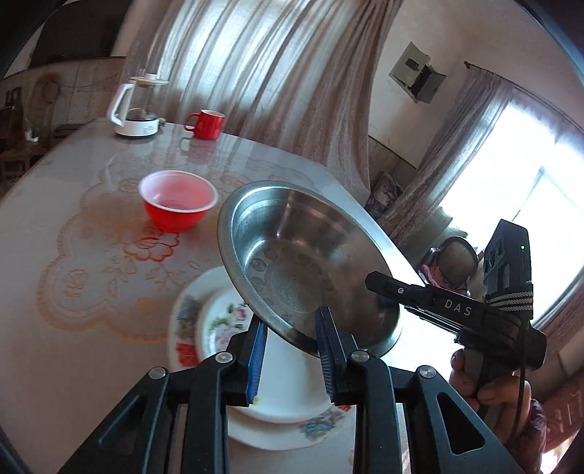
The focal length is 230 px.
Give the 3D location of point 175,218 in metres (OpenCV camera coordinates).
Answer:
(-0.145, -0.045, 0.253)

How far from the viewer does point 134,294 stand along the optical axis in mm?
197

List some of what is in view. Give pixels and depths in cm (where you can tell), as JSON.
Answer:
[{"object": "red mug", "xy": [206, 124], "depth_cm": 56.5}, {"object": "white-handled glass kettle", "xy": [137, 109]}, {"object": "red bowl", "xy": [177, 204]}, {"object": "steel bowl", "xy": [303, 255], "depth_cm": 21.1}]

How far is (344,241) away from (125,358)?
0.245 metres

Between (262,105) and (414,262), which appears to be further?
(414,262)

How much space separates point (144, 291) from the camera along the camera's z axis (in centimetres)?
20.6

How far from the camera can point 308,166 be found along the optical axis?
0.834 m

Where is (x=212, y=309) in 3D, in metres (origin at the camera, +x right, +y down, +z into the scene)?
(-0.072, 0.051, 0.195)

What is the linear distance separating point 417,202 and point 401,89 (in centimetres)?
134.5

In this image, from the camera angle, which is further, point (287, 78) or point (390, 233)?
point (390, 233)

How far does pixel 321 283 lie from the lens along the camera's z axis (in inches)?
8.02

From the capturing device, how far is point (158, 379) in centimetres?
5.9

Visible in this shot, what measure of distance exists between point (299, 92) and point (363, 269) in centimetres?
179.8

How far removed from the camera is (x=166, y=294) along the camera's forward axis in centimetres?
21.9

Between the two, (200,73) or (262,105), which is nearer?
(200,73)

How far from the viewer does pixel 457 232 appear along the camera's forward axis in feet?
6.174

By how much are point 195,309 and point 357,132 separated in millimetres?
2088

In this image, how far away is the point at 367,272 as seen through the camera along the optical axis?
21.6 centimetres
